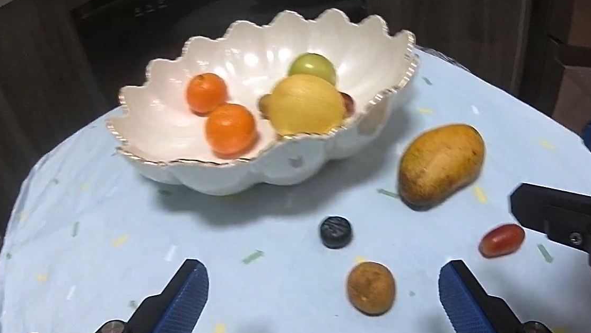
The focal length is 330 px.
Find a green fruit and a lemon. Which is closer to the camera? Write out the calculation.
Green fruit: pixel (310, 63), depth ≈ 29.0 cm
Lemon: pixel (304, 102), depth ≈ 24.3 cm
Compare the depths: 24.3 < 29.0
Closer: lemon
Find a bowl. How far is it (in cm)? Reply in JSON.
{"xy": [162, 138], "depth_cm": 28.9}
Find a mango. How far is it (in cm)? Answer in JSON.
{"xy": [442, 160], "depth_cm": 20.4}
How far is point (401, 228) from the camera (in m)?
0.206
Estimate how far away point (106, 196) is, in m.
0.265
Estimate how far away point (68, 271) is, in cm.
20.1
